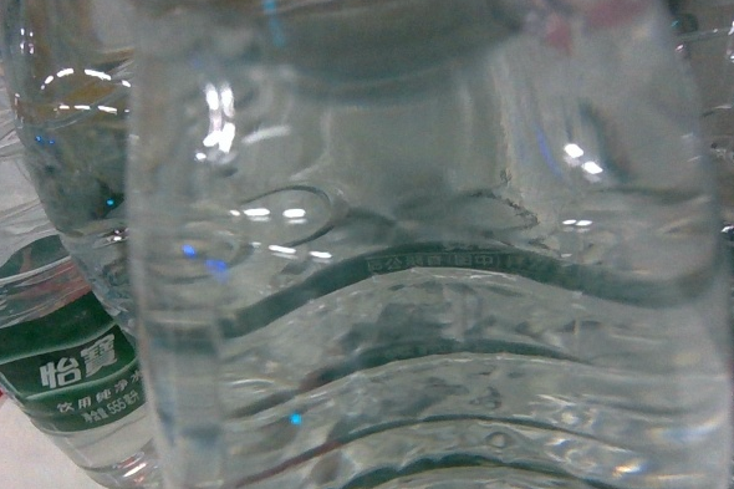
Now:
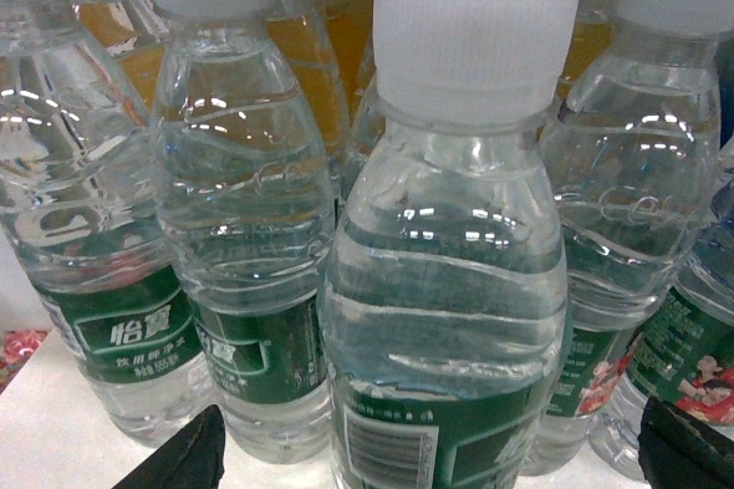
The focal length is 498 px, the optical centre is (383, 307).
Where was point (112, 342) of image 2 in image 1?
[45, 385]
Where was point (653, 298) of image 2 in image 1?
out of view
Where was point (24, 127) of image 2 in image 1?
out of view
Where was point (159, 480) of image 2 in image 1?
on the gripper
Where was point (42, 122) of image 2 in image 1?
out of view
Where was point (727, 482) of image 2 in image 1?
on the gripper
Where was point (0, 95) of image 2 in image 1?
out of view
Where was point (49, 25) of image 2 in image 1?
out of view
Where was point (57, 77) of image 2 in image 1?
out of view
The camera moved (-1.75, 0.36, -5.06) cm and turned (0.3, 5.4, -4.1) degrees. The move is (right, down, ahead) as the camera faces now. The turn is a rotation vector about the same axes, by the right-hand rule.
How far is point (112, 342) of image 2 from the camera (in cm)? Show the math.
Same point in image 1: (45, 385)
Lens distortion: small
Without the rotation = (45, 385) rotated by (-0.3, -5.4, 4.1) degrees = (-34, 366)
Shift in x = -34 - 112 = -146 px
Pixels from centre = -34 - 383 = -417 px
Depth = (focal length * move right - pixels from centre * move ahead) / shift = (498 * (-1.75) - (-417) * (-5.06)) / (-146) = (-871.5 - 2110.02) / (-146) = -2981.52 / (-146) = 20.4 cm
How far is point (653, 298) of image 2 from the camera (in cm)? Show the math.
Same point in image 1: out of view, so can't triangulate
Depth ≈ 17.4 cm
